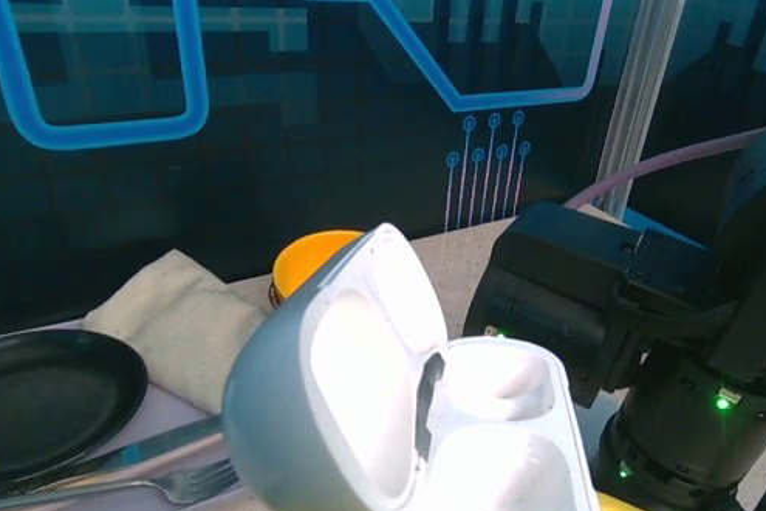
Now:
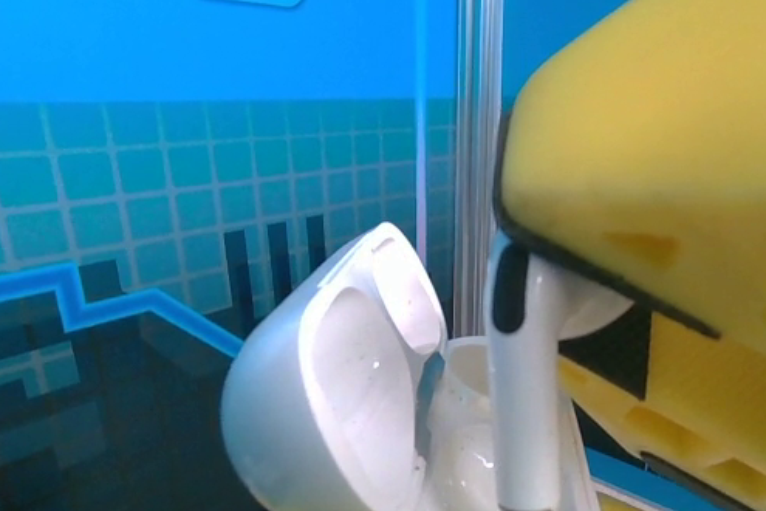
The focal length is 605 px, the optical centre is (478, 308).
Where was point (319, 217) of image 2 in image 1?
out of view
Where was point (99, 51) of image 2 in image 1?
out of view
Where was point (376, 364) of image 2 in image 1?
moved
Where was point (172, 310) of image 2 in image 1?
[385, 8]
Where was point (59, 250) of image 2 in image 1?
out of view
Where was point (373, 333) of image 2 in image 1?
moved
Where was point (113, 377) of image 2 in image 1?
[332, 55]
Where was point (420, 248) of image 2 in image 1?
[602, 19]
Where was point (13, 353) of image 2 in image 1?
[265, 5]
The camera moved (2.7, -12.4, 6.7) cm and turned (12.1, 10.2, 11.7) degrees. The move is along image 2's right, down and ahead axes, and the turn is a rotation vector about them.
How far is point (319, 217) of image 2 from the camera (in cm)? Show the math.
In image 1: out of view, so can't triangulate
Depth by eye ≈ 58.5 cm
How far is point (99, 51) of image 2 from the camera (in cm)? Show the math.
In image 1: out of view, so can't triangulate
Depth by eye ≈ 40.6 cm
